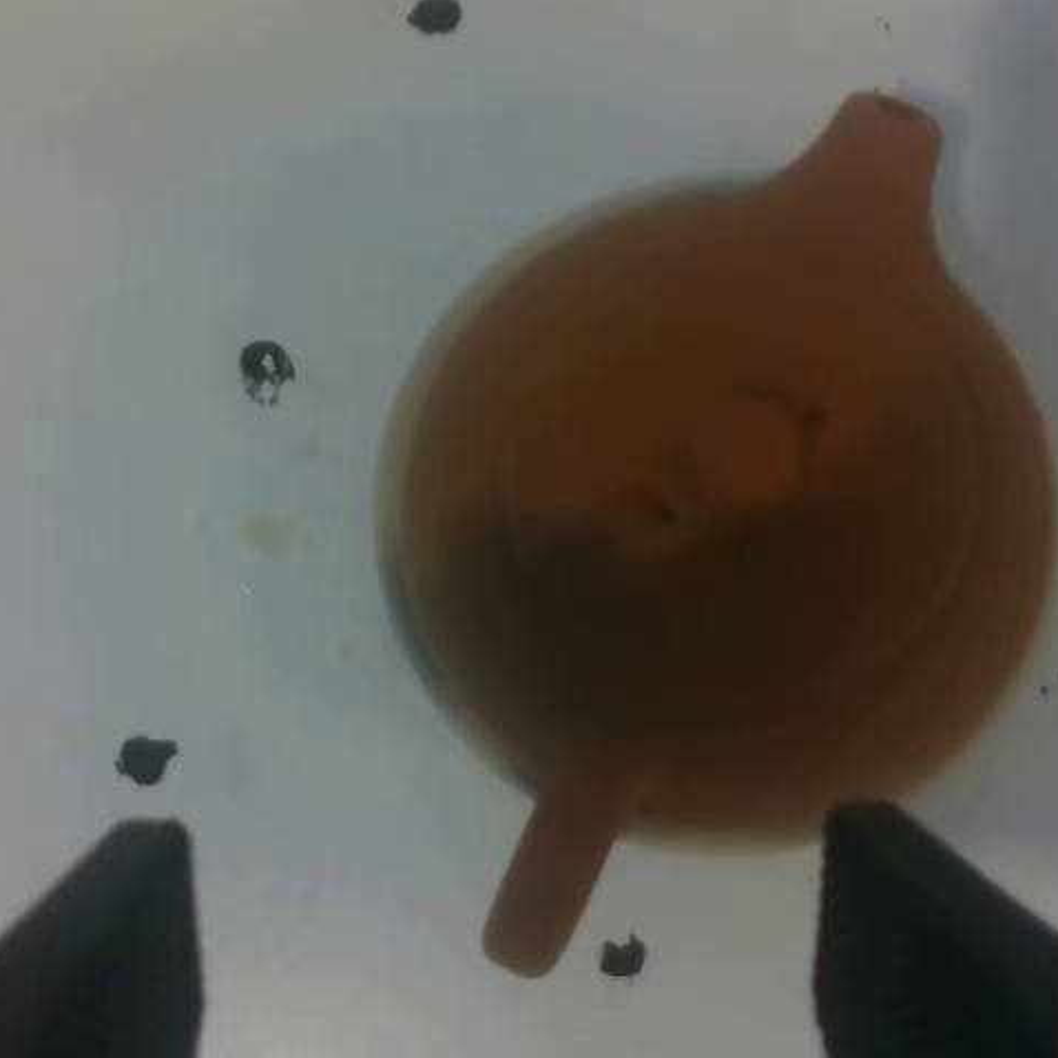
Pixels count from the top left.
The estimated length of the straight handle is 2.6 cm.
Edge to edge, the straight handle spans 1.1 cm.
